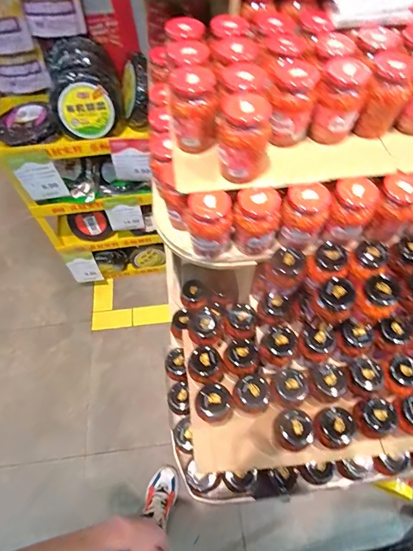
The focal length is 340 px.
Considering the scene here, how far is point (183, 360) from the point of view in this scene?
2.468ft

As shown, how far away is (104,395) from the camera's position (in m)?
1.541

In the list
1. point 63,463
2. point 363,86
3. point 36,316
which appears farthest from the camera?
point 36,316

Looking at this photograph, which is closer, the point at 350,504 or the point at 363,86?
the point at 363,86

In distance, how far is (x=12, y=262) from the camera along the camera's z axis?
1851mm

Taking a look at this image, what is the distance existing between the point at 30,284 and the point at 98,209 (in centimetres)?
73.5

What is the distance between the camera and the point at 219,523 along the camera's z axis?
1.262m

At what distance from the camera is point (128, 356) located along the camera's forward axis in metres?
1.606

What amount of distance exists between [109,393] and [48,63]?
1.299 meters

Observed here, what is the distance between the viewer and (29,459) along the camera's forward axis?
140.8 cm

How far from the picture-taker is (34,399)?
1517 mm

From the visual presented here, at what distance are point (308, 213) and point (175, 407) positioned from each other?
0.467 metres

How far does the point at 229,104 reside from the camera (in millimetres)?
499

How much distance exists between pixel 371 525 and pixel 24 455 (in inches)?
54.72

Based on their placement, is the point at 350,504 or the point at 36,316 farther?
the point at 36,316

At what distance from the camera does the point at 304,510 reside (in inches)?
49.59

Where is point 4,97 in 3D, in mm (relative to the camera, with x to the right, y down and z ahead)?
(-685, -603, 1150)

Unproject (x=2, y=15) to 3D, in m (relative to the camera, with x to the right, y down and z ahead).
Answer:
(-0.590, -0.749, 0.980)

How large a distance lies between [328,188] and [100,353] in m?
1.359

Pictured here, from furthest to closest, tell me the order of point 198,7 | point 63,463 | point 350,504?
point 63,463
point 350,504
point 198,7

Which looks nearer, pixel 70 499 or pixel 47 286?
pixel 70 499

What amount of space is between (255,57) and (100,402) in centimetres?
145.1

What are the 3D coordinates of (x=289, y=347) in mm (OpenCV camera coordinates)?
(152, 132, 621)
